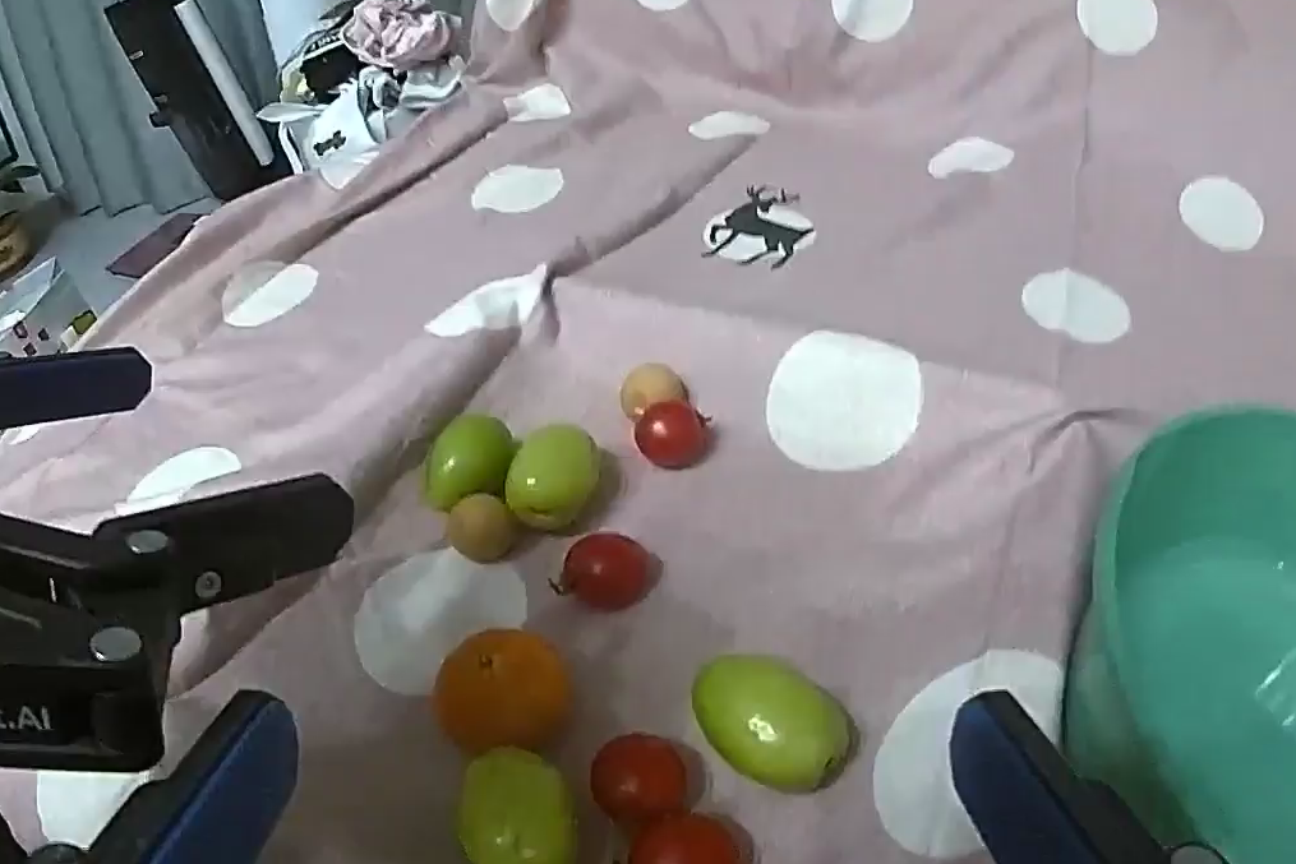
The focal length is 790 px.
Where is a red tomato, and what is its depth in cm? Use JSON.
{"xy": [640, 772], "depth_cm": 22.0}
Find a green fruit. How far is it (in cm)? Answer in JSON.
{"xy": [760, 710], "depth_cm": 22.2}
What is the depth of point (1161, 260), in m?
0.414
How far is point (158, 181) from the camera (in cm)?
166.3
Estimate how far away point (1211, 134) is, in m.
0.431
